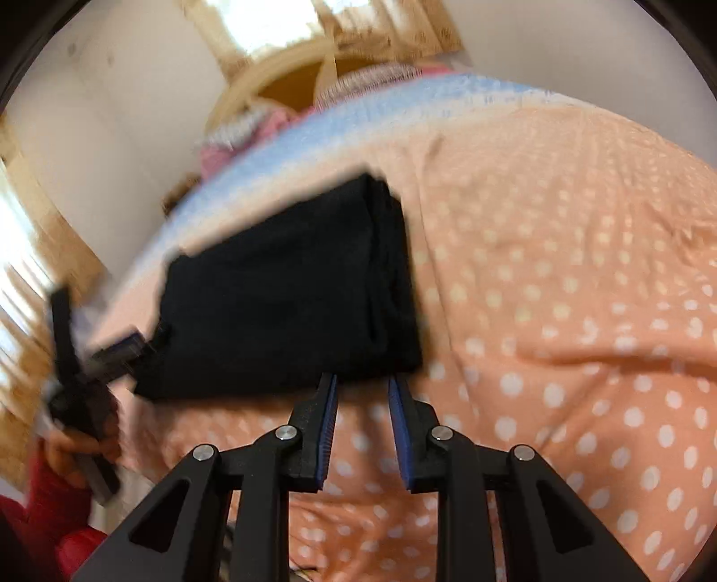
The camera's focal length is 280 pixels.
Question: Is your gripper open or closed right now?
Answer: My gripper is open.

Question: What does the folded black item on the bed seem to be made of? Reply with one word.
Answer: Fabric

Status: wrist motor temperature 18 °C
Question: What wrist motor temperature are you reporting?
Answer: It's 18 °C.

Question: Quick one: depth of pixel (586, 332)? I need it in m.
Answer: 0.087 m

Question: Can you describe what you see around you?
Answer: I'm looking across a bed with a peach-coloured, white-dotted cover that turns blue and white further back. A folded black cloth item lies on it, and a hand in a red sleeve holds a dark device at the left. Curtained windows and a curved headboard are in the background.

